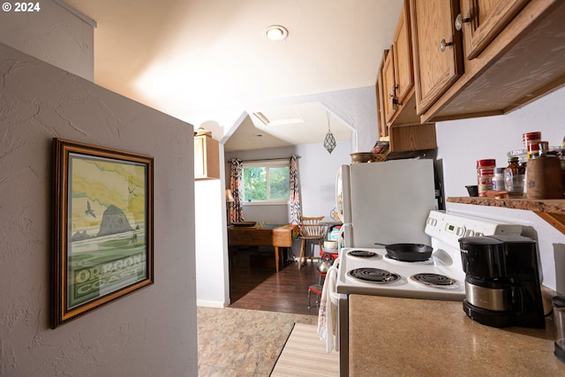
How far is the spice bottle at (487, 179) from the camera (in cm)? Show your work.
Opposite edges: (481, 159), (481, 196)
True size ≈ 13.1 cm
Apparent size = 196 - 159 = 37 px
Focal length ≈ 240 px
Depth = focal length × true size / apparent size = 240 × 13.1 / 37 = 85.0 cm
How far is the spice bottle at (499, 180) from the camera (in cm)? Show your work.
Opposite edges: (499, 167), (499, 191)
True size ≈ 7.6 cm
Apparent size = 191 - 167 = 24 px
Depth = focal length × true size / apparent size = 240 × 7.6 / 24 = 76.0 cm
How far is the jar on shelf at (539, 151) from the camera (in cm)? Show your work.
Opposite edges: (526, 149), (548, 149)
True size ≈ 5.3 cm
Apparent size = 548 - 526 = 22 px
Depth = focal length × true size / apparent size = 240 × 5.3 / 22 = 57.8 cm
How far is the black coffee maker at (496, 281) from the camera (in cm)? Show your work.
Opposite edges: (502, 235), (502, 327)
True size ≈ 28.7 cm
Apparent size = 327 - 235 = 92 px
Depth = focal length × true size / apparent size = 240 × 28.7 / 92 = 74.9 cm
